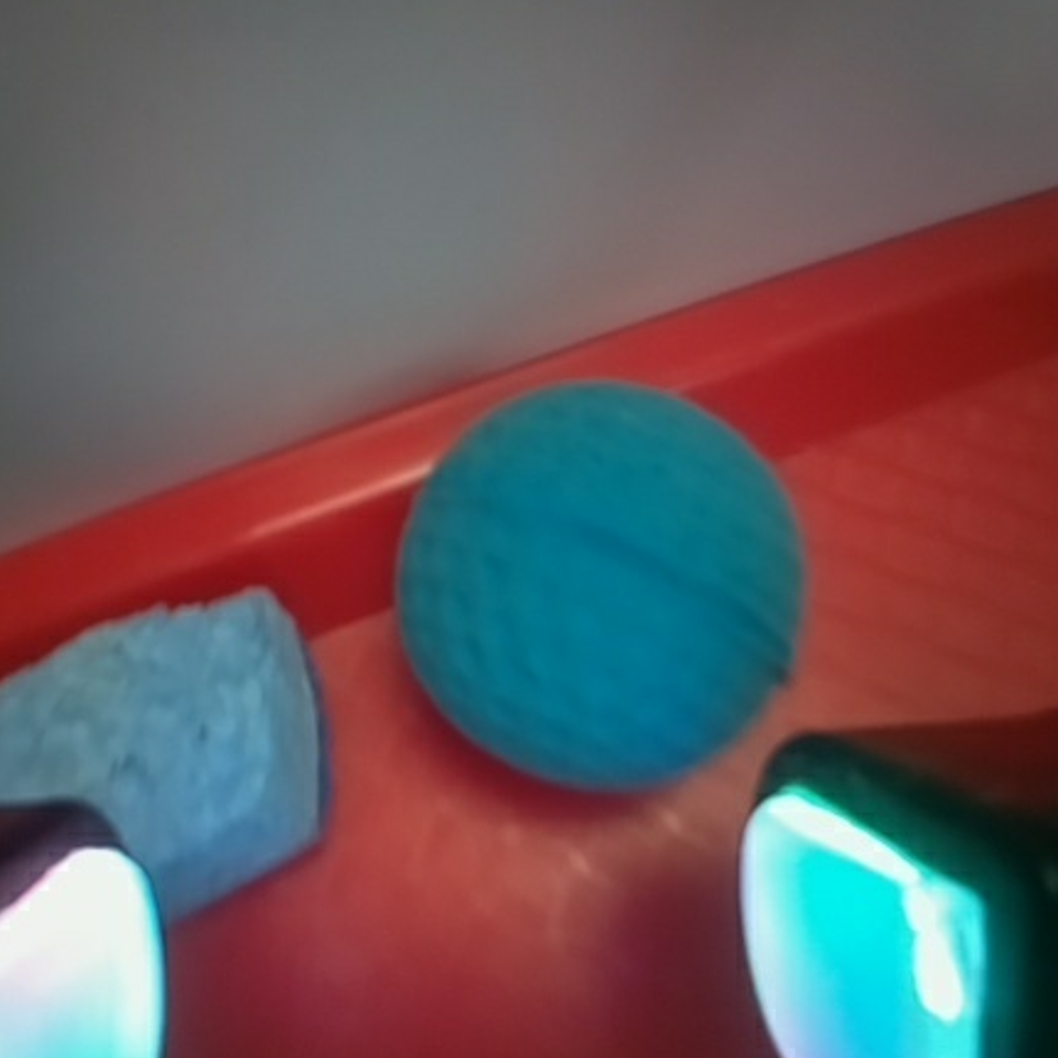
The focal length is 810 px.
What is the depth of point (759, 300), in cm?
10.6
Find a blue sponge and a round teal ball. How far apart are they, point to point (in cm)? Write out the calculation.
Blue sponge: at (133, 732), depth ≈ 8.1 cm
Round teal ball: at (602, 585), depth ≈ 7.0 cm
Gap across the image ≈ 4.8 cm
Depth gap = 8.1 - 7.0 = 1.1 cm
Total distance = √(gap across the image² + depth gap²) = √(4.8² + 1.1²) = 4.9 cm
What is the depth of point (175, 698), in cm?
8.2
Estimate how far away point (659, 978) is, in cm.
8.8
